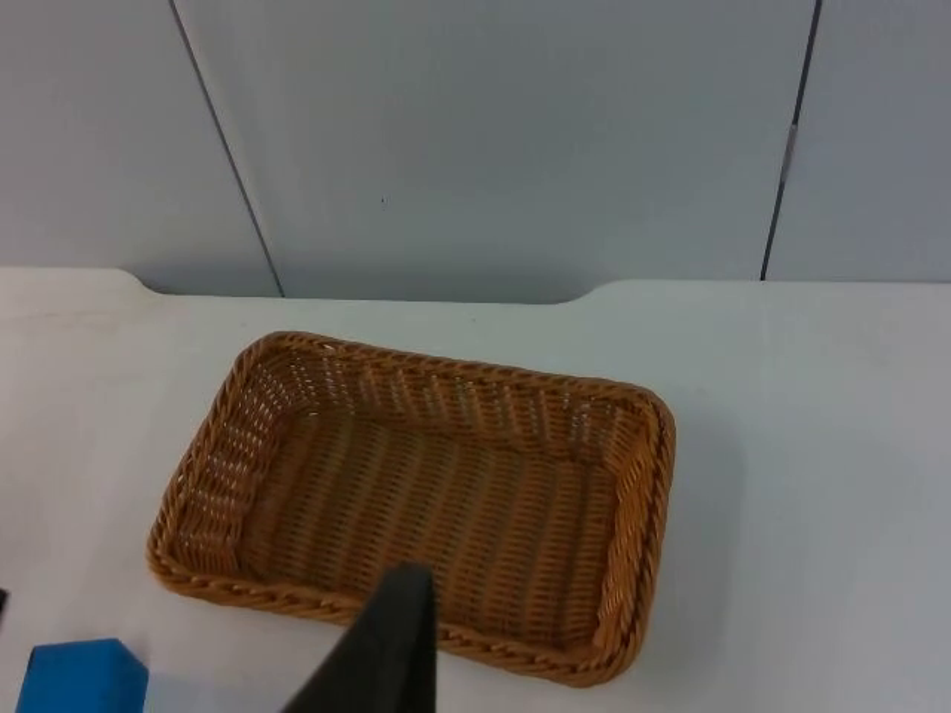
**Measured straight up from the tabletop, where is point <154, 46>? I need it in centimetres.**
~21.6 cm

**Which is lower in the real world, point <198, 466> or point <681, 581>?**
point <681, 581>

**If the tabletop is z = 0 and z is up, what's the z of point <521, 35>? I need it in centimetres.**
~21.8 cm

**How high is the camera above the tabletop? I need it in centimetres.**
~51.1 cm

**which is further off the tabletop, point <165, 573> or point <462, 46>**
point <462, 46>

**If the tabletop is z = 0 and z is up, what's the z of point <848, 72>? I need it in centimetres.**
~18.6 cm

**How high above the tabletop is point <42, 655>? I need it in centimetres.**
~5.0 cm

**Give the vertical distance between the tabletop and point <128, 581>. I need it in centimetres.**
~0.0 cm

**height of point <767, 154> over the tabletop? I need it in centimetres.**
~12.3 cm

